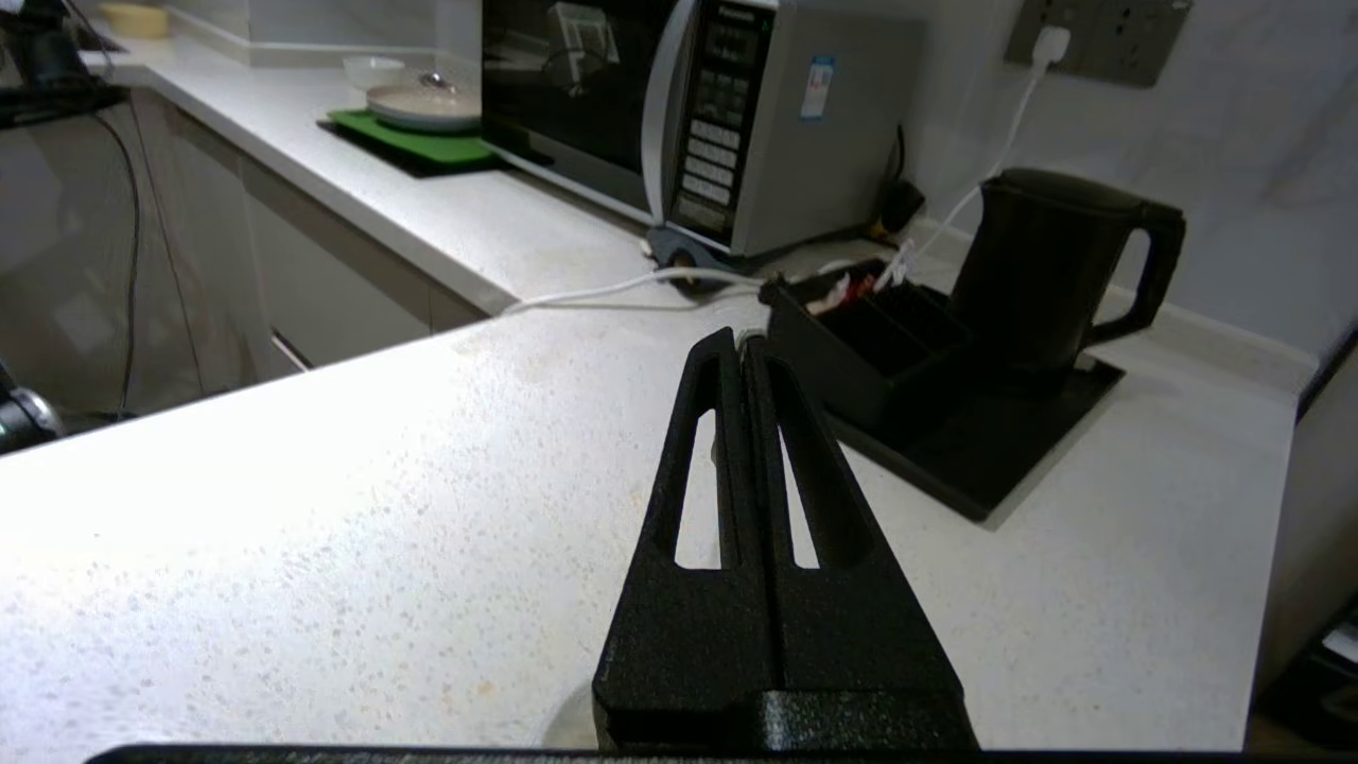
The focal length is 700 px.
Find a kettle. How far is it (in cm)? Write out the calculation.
Position in the image: (1058, 221)
Opposite edges: (1034, 383), (1091, 181)
Size in the image = √((1091 - 1034)² + (383 - 181)²) = 210 px
True size ≈ 18.9 cm
Depth = focal length · true size / size in the image = 700 · 18.9 / 210 = 63.0 cm
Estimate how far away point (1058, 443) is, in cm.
60.4
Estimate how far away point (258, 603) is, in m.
0.348
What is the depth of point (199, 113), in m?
1.144
